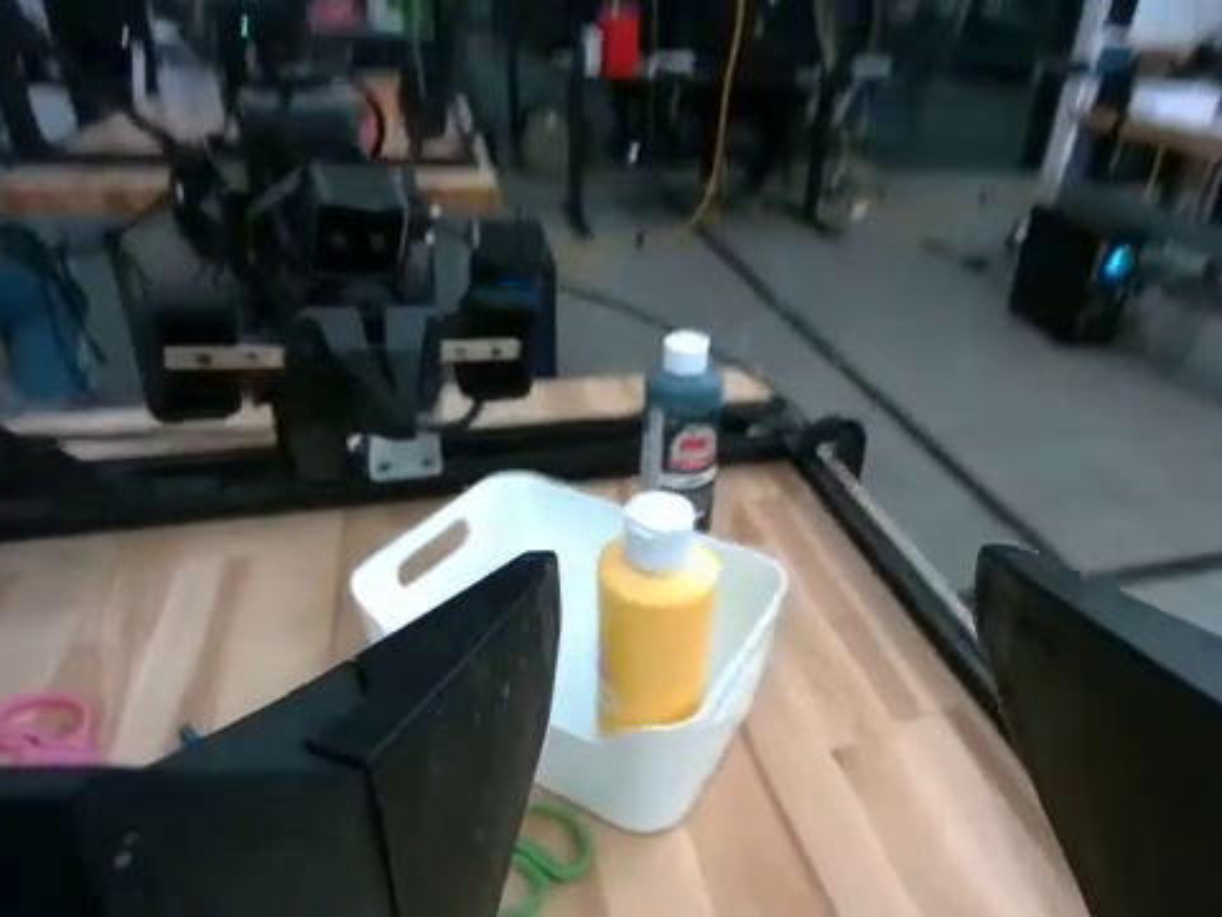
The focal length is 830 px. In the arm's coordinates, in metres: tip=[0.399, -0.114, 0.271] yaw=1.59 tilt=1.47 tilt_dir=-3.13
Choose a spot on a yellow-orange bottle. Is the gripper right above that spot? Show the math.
Yellow-orange bottle: at (658, 612)
Going straight down, the gripper lands: below the image
Error right in the image ≈ -0.026 m
Error up in the image ≈ 0.176 m
Image right, in the arm's axes = (cos(yaw), sin(yaw)) = (cos(1.59), sin(1.59)) = (-0.019, 1.000)
Image up, in the arm's axes = (-sin(yaw), cos(yaw)) = (-1.000, -0.019)
Move = error right * image right + error up * image up = -0.026 * (-0.019, 1.000) + 0.176 * (-1.000, -0.019) = (-0.176, -0.029) m
New position = tip + move = (0.399, -0.114) + (-0.176, -0.029) = (0.223, -0.143) m
Distance to move = sqrt((-0.176)^2 + (-0.029)^2) = 0.178 m
Lined up (within 0.02 m)? 0.178 >= 0.02, so no
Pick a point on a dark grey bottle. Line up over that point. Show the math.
Dark grey bottle: at (681, 426)
Going straight down, the gripper lands: below the image
Error right in the image ≈ -0.022 m
Error up in the image ≈ 0.379 m
Image right, in the arm's axes = (cos(yaw), sin(yaw)) = (cos(1.59), sin(1.59)) = (-0.019, 1.000)
Image up, in the arm's axes = (-sin(yaw), cos(yaw)) = (-1.000, -0.019)
Move = error right * image right + error up * image up = -0.022 * (-0.019, 1.000) + 0.379 * (-1.000, -0.019) = (-0.379, -0.029) m
New position = tip + move = (0.399, -0.114) + (-0.379, -0.029) = (0.020, -0.143) m
Distance to move = sqrt((-0.379)^2 + (-0.029)^2) = 0.380 m
Lined up already (within 0.02 m)? 0.380 >= 0.02, so no
